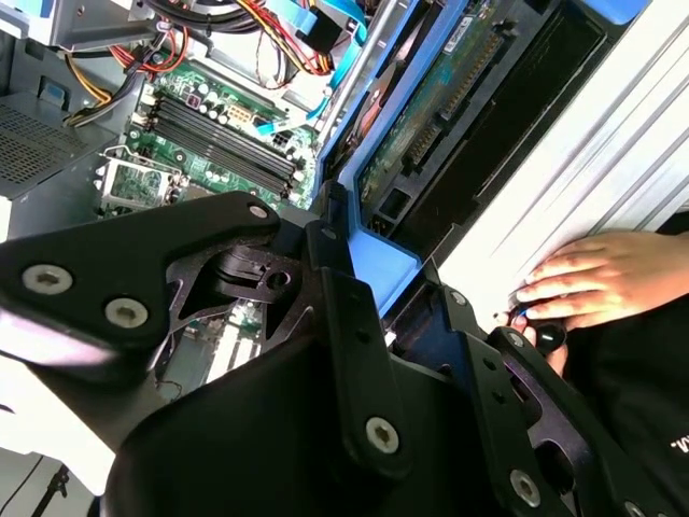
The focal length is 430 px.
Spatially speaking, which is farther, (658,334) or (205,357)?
(658,334)

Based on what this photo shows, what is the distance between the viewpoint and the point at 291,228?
0.385 feet

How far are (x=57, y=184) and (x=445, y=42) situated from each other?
1.023 feet

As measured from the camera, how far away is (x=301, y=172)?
1.285 feet

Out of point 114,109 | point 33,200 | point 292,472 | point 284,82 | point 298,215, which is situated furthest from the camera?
point 114,109

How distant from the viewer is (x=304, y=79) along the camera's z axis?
37.0 centimetres

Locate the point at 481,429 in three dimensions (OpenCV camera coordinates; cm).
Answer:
(2.5, 3.1, 7.7)

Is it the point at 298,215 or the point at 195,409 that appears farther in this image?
the point at 298,215

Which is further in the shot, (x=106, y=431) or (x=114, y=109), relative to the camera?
(x=114, y=109)

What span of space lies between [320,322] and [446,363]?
0.037 m

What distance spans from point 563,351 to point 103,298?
520 millimetres

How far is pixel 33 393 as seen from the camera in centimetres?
6.4

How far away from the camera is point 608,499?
0.081 meters

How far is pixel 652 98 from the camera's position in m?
0.383

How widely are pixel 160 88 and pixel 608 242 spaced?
0.457 metres

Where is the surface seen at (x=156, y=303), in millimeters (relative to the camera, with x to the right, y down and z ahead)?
(-31, 8, 71)

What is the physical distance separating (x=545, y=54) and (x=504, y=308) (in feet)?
1.419

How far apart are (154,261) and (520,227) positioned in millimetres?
436

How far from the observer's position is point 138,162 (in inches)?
15.27

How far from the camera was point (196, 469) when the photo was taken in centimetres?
5.5

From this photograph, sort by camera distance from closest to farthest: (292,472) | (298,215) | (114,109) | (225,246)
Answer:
1. (292,472)
2. (225,246)
3. (298,215)
4. (114,109)

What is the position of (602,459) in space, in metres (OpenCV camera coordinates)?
(0.054, 0.042, 0.088)

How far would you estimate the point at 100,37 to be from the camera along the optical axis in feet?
0.849
